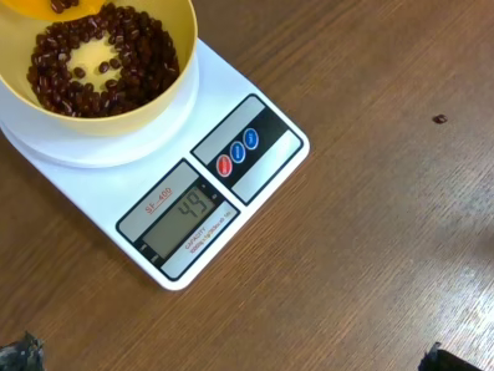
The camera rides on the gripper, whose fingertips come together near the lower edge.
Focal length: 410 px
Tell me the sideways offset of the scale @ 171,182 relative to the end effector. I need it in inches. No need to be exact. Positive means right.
-2
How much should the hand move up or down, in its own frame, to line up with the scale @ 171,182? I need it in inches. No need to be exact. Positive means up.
-1
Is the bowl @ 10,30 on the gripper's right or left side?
left
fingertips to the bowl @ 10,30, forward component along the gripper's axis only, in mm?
196
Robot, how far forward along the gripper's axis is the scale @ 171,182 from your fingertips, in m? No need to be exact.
0.19
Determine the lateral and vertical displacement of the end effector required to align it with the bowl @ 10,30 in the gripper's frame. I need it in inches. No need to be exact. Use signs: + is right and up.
[-5, 3]
